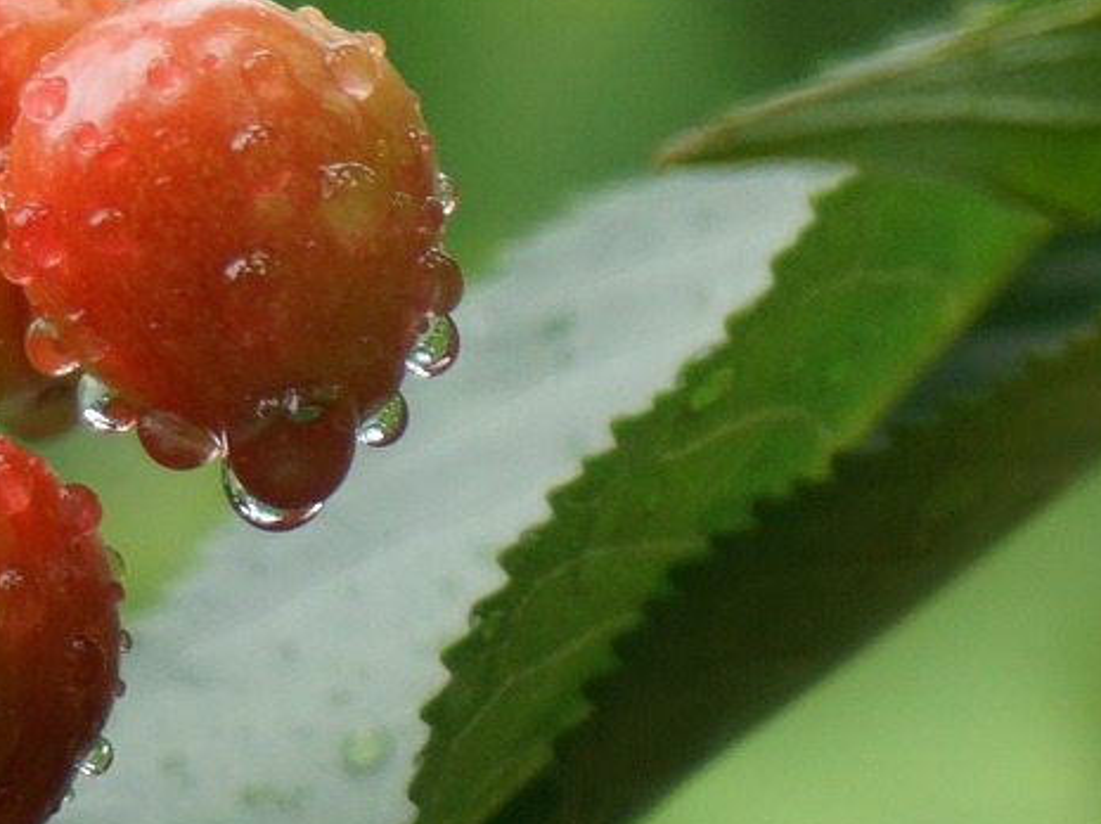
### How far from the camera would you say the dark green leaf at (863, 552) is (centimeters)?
About 21.7 cm

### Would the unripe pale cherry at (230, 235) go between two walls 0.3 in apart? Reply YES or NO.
NO

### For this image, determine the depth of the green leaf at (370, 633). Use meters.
About 0.232 m

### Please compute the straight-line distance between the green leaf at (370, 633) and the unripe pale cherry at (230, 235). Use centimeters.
About 5.6 cm

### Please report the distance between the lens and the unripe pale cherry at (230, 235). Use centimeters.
About 18.0 cm

